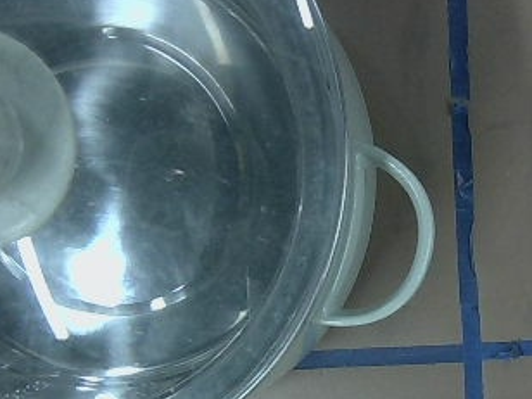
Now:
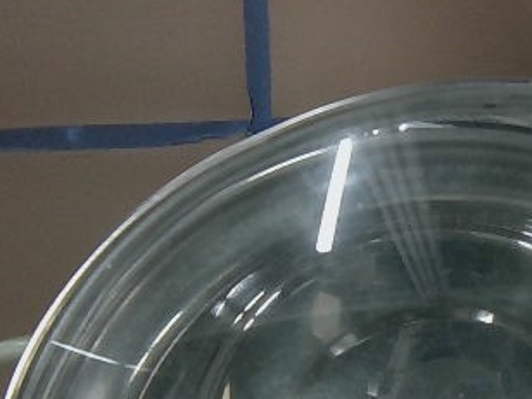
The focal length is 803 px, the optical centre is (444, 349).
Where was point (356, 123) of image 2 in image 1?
out of view
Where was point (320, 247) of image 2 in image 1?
out of view
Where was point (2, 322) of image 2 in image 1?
out of view
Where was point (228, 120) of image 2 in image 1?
out of view
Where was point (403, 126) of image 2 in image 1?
out of view
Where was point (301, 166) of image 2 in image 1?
out of view
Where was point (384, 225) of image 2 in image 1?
out of view
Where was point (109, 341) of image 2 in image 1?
out of view
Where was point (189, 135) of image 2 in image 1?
out of view
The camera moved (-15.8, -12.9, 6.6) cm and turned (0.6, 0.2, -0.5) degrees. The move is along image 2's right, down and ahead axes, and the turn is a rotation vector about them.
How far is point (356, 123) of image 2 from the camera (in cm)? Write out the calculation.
Same point in image 1: out of view, so can't triangulate
Depth ≈ 19.8 cm
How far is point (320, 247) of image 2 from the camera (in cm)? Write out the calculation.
Same point in image 1: out of view, so can't triangulate
Depth ≈ 24.0 cm
